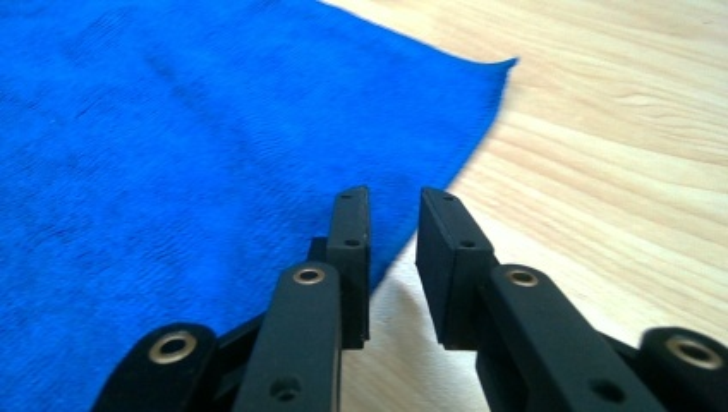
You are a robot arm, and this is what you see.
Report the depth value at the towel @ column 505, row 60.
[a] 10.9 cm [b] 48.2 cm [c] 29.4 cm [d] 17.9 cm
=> [d] 17.9 cm
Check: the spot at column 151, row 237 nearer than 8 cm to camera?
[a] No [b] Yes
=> [a] No
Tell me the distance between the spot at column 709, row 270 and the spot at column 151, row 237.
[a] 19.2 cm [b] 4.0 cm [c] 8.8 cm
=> [a] 19.2 cm
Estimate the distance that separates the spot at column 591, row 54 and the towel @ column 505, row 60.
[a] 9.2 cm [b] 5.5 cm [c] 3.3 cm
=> [b] 5.5 cm
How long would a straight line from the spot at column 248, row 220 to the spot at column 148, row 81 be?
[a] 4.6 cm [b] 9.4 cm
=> [b] 9.4 cm
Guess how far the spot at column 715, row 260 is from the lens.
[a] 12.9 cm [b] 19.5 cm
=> [a] 12.9 cm
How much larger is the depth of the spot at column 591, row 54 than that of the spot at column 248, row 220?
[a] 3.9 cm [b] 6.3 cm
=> [b] 6.3 cm
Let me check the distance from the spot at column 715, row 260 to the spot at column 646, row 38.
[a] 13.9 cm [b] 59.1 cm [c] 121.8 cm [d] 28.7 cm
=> [a] 13.9 cm
